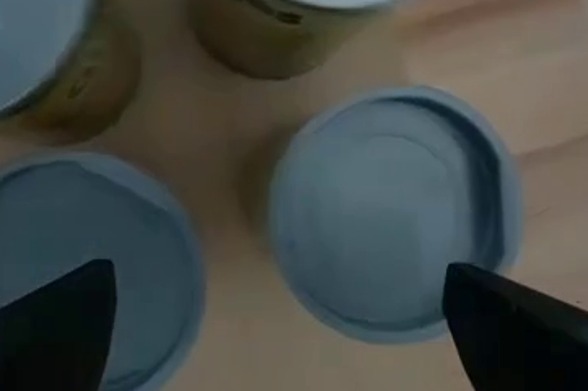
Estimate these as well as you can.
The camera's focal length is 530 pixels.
Lining my fingers up with the dull grey lid at (394, 186) takes a sideways move of 30 mm to the right.
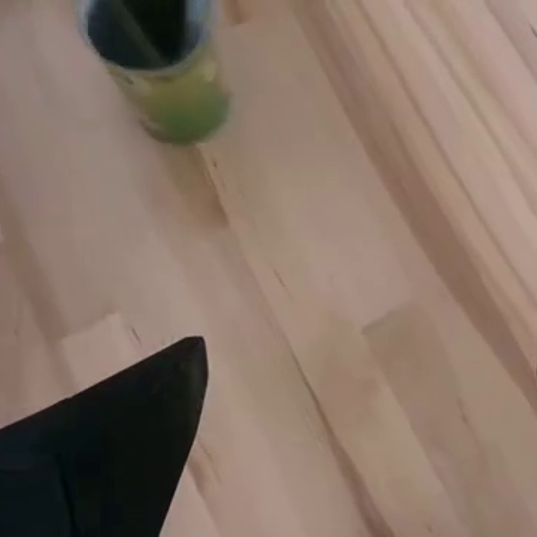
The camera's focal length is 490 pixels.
Lining my fingers up with the green can at (148, 36) takes a sideways move of 106 mm to the left.
